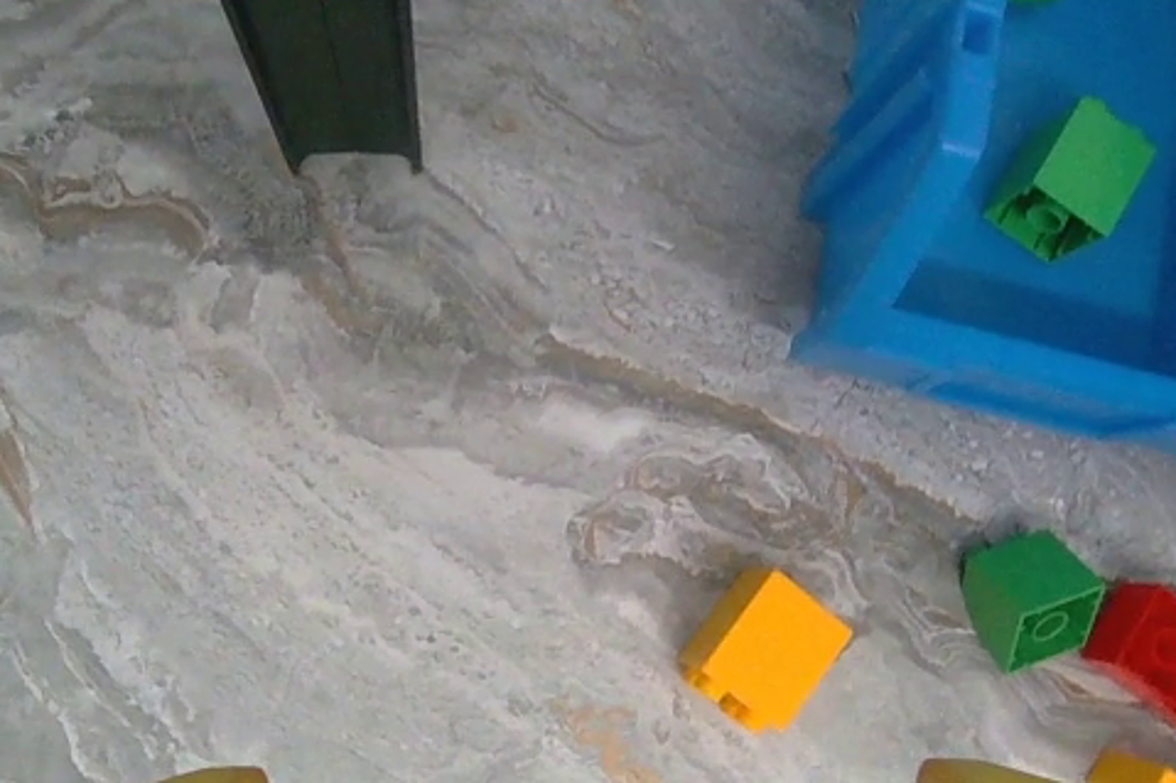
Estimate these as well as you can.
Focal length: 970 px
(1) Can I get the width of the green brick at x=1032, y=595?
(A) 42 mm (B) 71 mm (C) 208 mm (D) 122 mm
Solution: A
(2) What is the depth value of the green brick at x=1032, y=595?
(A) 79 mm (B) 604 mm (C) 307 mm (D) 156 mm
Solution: C
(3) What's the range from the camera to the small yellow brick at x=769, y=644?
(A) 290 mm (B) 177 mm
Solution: A
